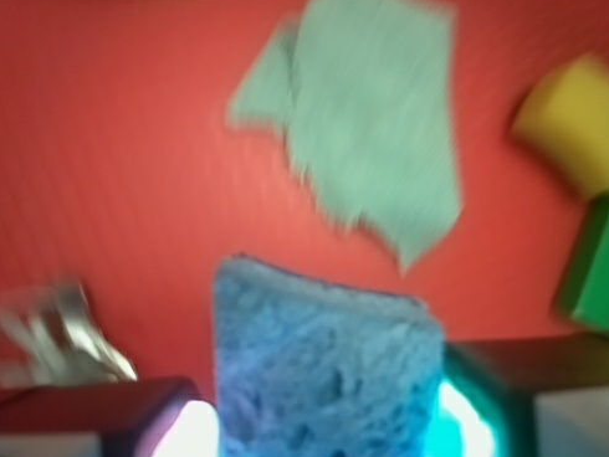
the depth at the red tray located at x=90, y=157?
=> About 0.173 meters.
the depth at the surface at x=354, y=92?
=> About 0.180 meters.
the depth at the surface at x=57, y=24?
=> About 0.175 meters.
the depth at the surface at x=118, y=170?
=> About 0.174 meters.
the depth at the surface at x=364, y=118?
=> About 0.179 meters.
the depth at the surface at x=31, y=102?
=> About 0.173 meters.
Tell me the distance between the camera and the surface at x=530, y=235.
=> 0.185 meters from the camera.
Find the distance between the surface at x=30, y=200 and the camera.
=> Approximately 0.170 meters.
